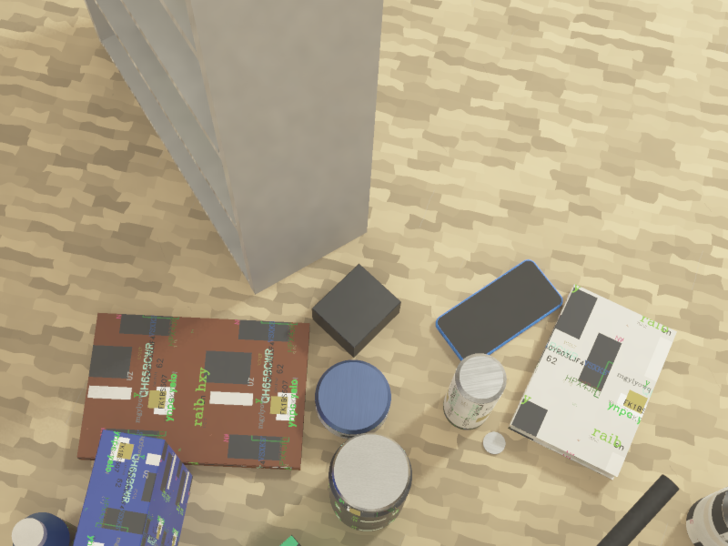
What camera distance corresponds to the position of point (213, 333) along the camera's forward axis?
1178mm

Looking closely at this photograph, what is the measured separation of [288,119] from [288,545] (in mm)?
436

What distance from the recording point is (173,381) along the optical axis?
115.6 cm

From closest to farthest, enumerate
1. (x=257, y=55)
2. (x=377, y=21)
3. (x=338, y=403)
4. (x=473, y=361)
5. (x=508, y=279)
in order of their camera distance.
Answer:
(x=257, y=55), (x=377, y=21), (x=473, y=361), (x=338, y=403), (x=508, y=279)

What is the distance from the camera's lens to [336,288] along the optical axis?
117.2 centimetres

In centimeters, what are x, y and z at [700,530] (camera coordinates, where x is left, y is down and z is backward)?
(-35.6, 27.3, -108.1)

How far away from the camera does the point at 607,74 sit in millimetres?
1330

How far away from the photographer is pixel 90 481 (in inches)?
36.52

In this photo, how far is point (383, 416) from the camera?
1128 mm

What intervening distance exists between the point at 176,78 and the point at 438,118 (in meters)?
0.46

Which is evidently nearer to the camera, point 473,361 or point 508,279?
point 473,361

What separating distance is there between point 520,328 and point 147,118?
53.2cm

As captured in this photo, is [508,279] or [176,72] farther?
[508,279]

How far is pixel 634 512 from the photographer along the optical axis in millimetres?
1016

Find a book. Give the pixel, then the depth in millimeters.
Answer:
(200, 388), 1154 millimeters

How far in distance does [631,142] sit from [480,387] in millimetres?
440

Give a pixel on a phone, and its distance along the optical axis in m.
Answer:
(500,311), 1.201 m

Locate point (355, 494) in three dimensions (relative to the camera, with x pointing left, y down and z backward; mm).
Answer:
(8, 214, -990)

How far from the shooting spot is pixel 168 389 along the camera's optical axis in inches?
45.40
